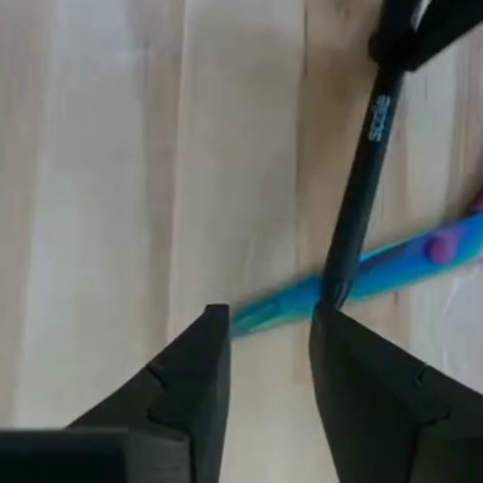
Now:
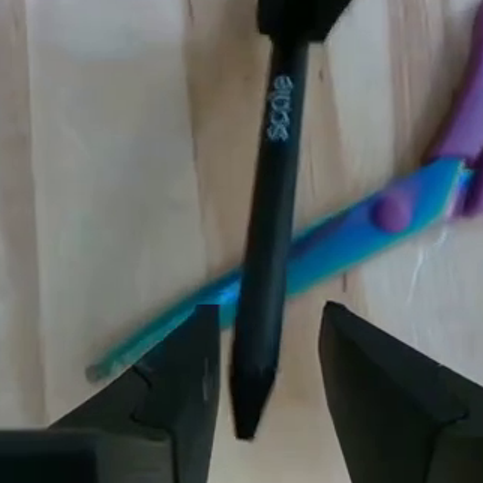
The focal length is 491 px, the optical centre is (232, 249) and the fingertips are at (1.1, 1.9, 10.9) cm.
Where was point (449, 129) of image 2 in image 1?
out of view
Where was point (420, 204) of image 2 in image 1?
[462, 245]
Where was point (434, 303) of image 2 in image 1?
[460, 322]
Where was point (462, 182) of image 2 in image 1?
out of view
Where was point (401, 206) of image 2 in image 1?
[448, 244]
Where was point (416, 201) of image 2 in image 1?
[459, 242]
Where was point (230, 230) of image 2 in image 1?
[316, 246]
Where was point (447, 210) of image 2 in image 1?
[481, 253]
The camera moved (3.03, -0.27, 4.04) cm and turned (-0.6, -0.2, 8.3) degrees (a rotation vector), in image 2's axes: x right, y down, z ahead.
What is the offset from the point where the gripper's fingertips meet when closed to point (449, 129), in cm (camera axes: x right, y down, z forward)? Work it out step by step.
Match in image 1: out of view, so can't triangulate
Estimated depth ≈ 14.0 cm
Right of the camera = (x - centre x) · depth / focal length = (449 - 232) · 14.0 / 491 = 6.2 cm
Down from the camera = (y - centre y) · depth / focal length = (129 - 249) · 14.0 / 491 = -3.4 cm
From the fingertips = (right, down, depth) - fingertips = (6.2, -3.4, 14.0) - (1.1, 1.9, 10.9) = (5.1, -5.3, 3.1) cm
Between the fingers? no
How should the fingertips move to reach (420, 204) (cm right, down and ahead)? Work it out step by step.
Match in image 1: (462, 245)
Lens distortion: small
Without the rotation = (462, 245) rotated by (0.6, 0.2, -8.3) degrees = (461, 207)
Shift in x = 461 - 420 = 41 px
Pixels from centre = 461 - 232 = 229 px
Depth = (focal length · move right - pixels from centre · move ahead) / shift = (491 · 3.03 - 229 · 4.04) / 41 = (1487.73 - 925.16) / 41 = 562.57 / 41 = 13.7 cm
Right of the camera = (x - centre x) · depth / focal length = (420 - 232) · 13.7 / 491 = 5.2 cm
Down from the camera = (y - centre y) · depth / focal length = (204 - 249) · 13.7 / 491 = -1.3 cm
From the fingertips = (right, down, depth) - fingertips = (5.2, -1.3, 13.7) - (1.1, 1.9, 10.9) = (4.1, -3.2, 2.8) cm
Between the fingers? no
